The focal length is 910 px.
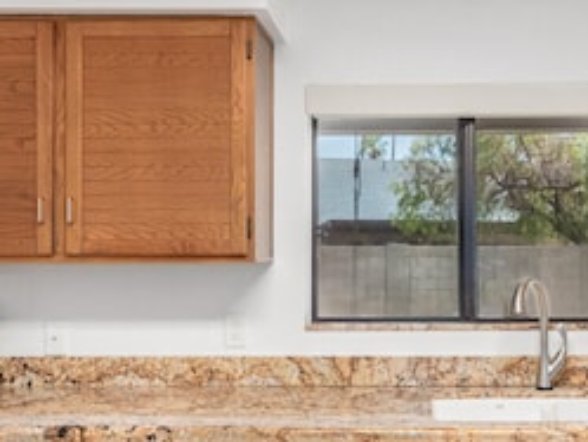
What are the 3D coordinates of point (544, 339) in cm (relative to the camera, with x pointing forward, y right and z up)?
(285, 81, -38)

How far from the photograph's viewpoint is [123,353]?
10.3 feet

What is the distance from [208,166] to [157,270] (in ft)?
1.77

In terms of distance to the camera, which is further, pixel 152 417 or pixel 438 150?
pixel 438 150

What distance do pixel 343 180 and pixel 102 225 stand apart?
0.88 metres

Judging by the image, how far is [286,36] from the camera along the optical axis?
3.14 metres

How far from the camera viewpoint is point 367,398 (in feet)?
9.25

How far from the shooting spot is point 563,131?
3170 millimetres

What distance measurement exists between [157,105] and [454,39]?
1.04m

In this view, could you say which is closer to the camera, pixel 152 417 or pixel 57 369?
pixel 152 417

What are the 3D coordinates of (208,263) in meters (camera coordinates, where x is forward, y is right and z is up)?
(2.93, -0.26, -0.14)

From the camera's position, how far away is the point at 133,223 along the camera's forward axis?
2.83 meters

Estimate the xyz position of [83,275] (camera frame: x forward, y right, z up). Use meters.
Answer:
(3.20, -0.71, -0.19)

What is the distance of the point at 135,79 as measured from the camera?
284 cm

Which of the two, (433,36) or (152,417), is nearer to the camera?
(152,417)

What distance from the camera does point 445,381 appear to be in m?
3.02

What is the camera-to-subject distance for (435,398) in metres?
2.84

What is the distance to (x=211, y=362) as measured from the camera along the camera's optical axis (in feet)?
10.2

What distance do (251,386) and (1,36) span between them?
4.43 feet

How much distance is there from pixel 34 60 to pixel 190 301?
92cm

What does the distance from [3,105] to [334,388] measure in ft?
4.49
